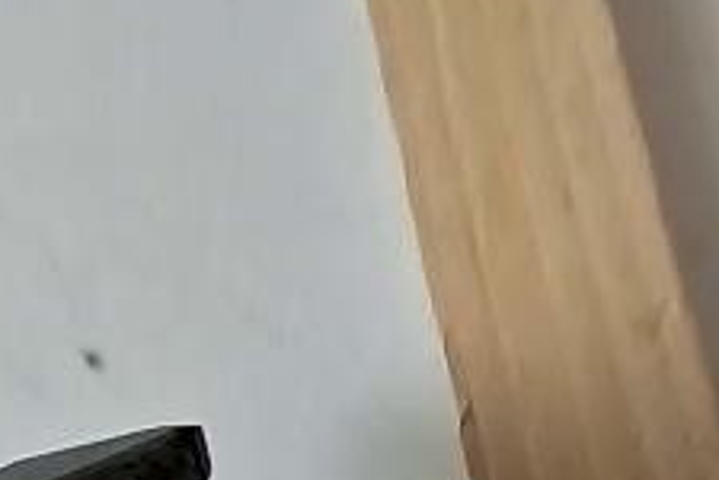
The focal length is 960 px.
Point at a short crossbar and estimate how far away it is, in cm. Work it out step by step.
Location: (445, 40)
Endpoints: (437, 316), (672, 253)
Size in pixels = sqrt((672 - 437)^2 + (316 - 253)^2) = 243 px
Real size: about 2.6 cm
Depth = focal length * real size / size in pixels = 960 * 2.6 / 243 = 10.3 cm
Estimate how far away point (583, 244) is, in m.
0.103
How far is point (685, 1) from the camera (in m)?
0.117
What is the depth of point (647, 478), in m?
0.099
